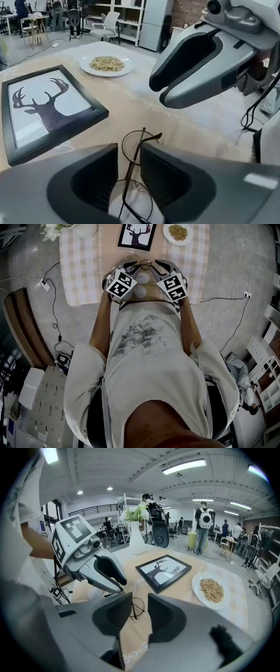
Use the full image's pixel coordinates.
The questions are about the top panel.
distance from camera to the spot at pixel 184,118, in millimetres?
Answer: 229
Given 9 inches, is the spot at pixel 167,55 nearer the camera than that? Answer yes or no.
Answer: yes
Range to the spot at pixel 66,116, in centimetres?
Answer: 16.6
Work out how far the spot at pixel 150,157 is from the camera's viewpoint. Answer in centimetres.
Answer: 9.8
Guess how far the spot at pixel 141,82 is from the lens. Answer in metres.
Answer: 0.286
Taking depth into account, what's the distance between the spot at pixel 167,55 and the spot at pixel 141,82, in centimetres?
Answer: 14.6
